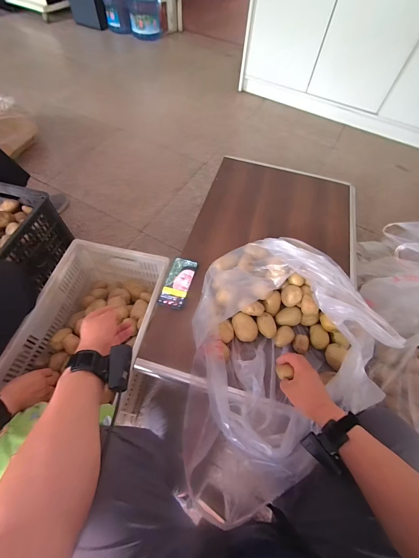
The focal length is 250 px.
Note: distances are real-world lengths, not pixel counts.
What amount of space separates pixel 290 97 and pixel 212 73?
2.393 ft

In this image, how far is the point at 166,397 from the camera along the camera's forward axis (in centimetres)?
84.7

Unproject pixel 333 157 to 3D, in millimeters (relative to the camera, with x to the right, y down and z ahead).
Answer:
(788, -775, 1616)

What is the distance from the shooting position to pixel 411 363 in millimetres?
709

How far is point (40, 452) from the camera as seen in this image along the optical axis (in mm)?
285

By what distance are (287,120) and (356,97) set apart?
1.497 ft

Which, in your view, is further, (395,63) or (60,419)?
(395,63)

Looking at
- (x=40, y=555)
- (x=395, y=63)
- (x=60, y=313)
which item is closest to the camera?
(x=40, y=555)

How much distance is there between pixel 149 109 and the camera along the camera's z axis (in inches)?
72.41

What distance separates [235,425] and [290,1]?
88.90 inches

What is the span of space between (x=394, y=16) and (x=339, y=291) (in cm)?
173.6

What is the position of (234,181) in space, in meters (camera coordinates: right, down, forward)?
(0.094, -0.368, 0.959)

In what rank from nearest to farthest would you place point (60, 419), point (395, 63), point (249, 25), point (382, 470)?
1. point (60, 419)
2. point (382, 470)
3. point (395, 63)
4. point (249, 25)

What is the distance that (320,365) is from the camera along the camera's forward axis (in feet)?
2.083

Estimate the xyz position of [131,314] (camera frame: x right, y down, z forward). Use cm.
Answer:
(-24.3, 11.2, 79.4)

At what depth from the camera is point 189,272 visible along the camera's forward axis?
2.475 feet

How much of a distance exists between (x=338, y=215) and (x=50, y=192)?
1.333m

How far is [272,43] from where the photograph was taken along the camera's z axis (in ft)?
5.622

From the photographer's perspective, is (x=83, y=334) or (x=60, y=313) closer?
(x=83, y=334)

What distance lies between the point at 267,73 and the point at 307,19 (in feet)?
1.176

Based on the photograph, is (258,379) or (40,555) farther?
(258,379)

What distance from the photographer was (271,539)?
1.281 ft

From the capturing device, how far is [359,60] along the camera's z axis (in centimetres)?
154.3
